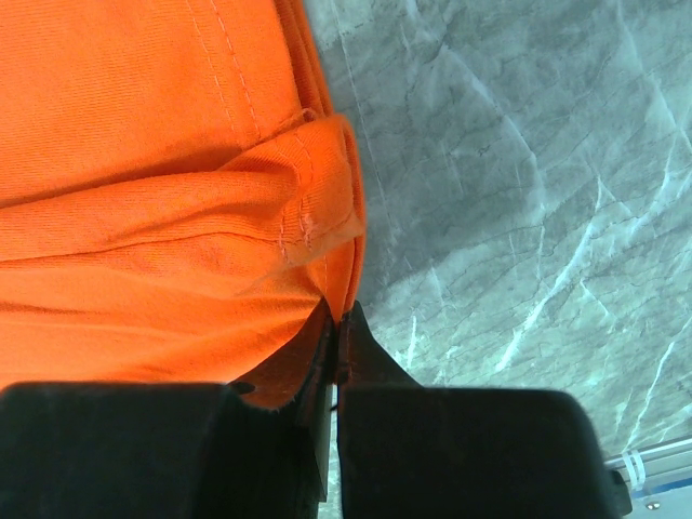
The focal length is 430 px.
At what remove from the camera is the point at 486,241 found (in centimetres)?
14.1

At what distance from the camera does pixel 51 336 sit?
0.15m

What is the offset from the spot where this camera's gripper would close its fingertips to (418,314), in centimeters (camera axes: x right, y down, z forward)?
(3.0, 0.3, 1.2)

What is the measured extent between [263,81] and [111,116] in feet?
0.13

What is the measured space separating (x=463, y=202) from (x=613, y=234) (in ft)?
0.19

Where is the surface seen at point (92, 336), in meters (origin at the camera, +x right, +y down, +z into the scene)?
(-0.096, 0.029, 0.154)

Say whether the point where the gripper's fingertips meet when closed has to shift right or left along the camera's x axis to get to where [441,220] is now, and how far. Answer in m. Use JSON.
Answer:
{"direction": "right", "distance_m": 0.033}

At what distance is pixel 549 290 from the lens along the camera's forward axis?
0.16 meters

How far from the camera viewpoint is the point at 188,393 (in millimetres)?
34

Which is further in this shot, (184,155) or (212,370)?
(212,370)

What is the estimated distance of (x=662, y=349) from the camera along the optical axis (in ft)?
0.63

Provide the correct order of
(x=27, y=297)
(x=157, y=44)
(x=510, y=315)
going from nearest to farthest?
(x=157, y=44), (x=27, y=297), (x=510, y=315)

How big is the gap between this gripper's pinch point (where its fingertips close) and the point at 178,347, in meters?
0.06

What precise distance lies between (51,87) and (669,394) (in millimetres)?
287

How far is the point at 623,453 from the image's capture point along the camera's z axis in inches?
10.36

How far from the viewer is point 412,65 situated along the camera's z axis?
103mm

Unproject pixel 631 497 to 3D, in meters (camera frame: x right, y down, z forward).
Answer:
(0.209, 0.181, 0.317)

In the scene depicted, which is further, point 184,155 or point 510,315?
point 510,315

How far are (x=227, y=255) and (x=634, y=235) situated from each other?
13.5cm

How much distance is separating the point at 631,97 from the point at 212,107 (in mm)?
110

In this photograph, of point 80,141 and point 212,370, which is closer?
point 80,141

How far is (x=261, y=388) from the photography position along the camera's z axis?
0.07 m

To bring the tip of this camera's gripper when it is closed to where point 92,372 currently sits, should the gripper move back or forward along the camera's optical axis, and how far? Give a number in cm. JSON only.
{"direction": "forward", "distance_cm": 2.1}

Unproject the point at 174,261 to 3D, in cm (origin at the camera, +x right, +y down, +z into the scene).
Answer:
(-5.5, 0.1, 12.8)

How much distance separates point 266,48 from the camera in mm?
96

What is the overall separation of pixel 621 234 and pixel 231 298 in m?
0.13

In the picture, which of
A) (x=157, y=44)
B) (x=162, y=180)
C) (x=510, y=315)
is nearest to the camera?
(x=157, y=44)
